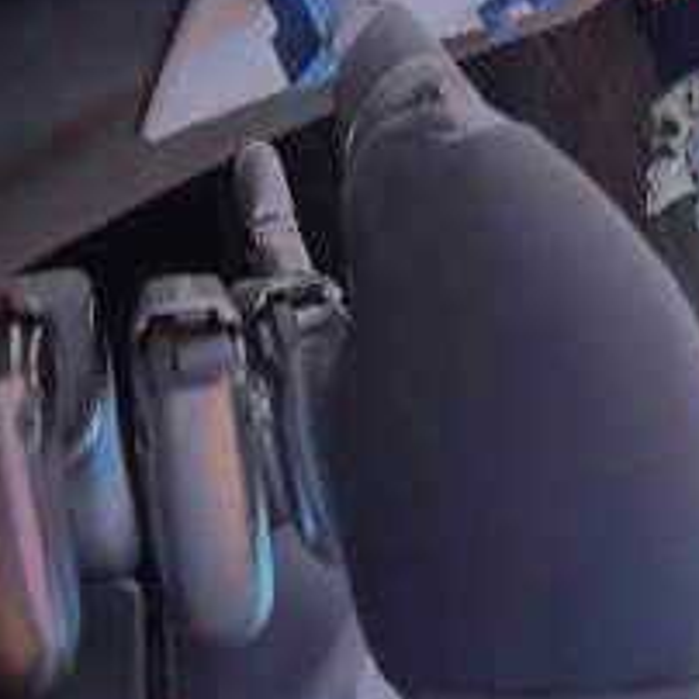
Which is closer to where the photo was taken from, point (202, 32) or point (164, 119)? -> point (202, 32)
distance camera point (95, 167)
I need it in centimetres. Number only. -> 17.2
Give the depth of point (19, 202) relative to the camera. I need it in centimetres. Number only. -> 15.2
